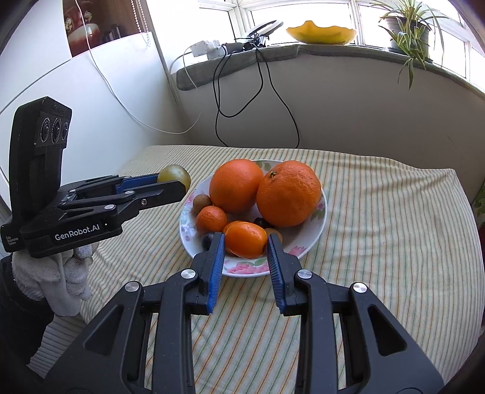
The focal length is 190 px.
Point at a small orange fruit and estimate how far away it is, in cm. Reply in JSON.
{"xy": [211, 219], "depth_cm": 19.7}
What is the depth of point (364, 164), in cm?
25.5
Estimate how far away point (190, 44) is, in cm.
56.5
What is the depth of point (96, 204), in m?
0.099
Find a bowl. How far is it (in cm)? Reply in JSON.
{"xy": [299, 238], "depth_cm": 18.1}
